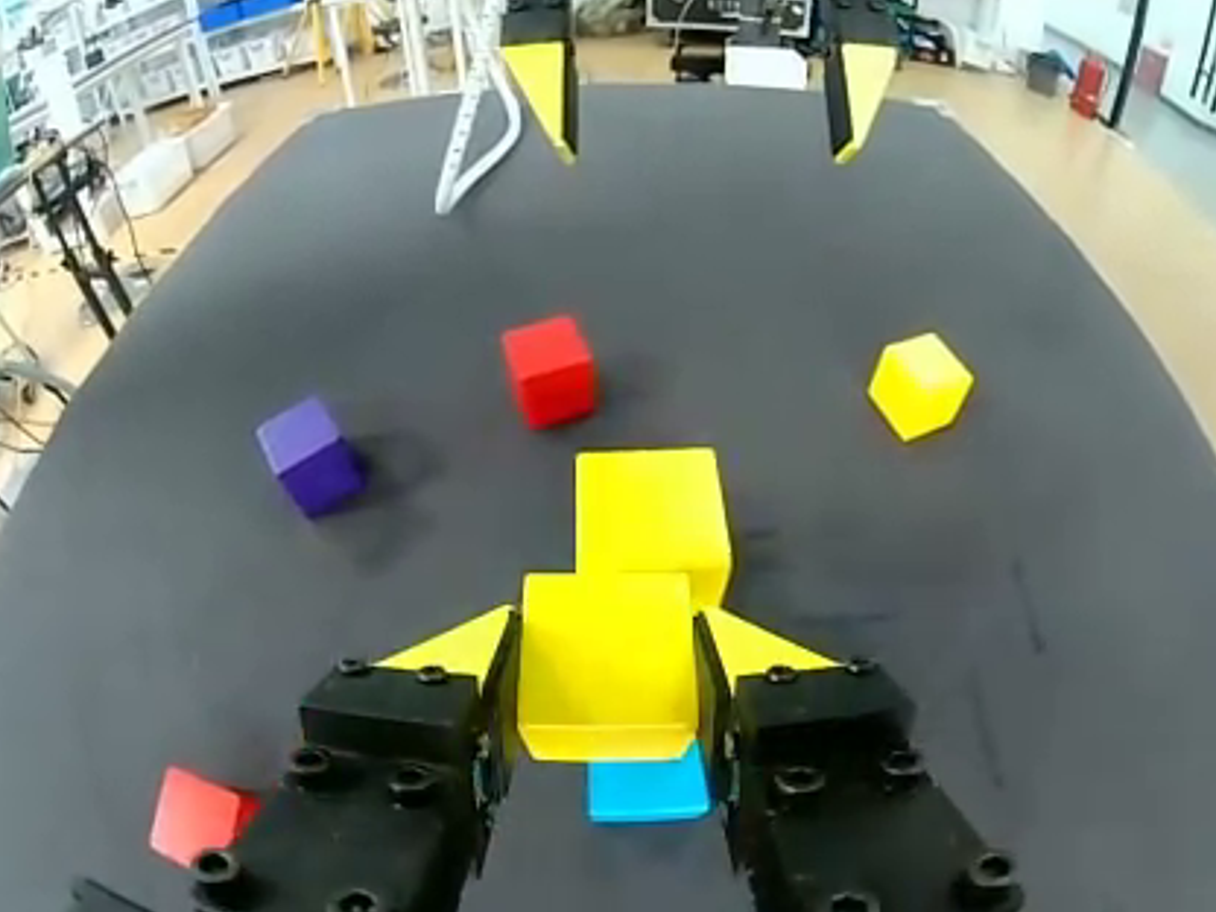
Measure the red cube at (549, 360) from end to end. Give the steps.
Physical size ≈ 4.2 cm
Edge pixels: (538, 322), (566, 420)
Size in the image = √((566 - 538)² + (420 - 322)²) = 102 px
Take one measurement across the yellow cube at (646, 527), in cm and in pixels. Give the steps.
Physical size ≈ 3.0 cm
Edge pixels: (577, 527), (726, 527)
Size in the image = 726 - 577 = 149 px
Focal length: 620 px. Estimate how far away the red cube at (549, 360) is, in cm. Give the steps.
Distance from the camera = focal length × physical size / size in the image = 620 × 4.2 / 102 = 25.5 cm
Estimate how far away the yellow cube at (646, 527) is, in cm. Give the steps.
Distance from the camera = focal length × physical size / size in the image = 620 × 3.0 / 149 = 12.5 cm
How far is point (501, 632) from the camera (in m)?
0.091
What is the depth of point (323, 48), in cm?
319.5
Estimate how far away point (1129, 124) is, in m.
2.873
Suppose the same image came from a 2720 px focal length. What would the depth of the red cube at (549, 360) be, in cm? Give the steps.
Distance from the camera = focal length × physical size / size in the image = 2720 × 4.2 / 102 = 112.0 cm
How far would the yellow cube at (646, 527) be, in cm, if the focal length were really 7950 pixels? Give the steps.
Distance from the camera = focal length × physical size / size in the image = 7950 × 3.0 / 149 = 160.1 cm
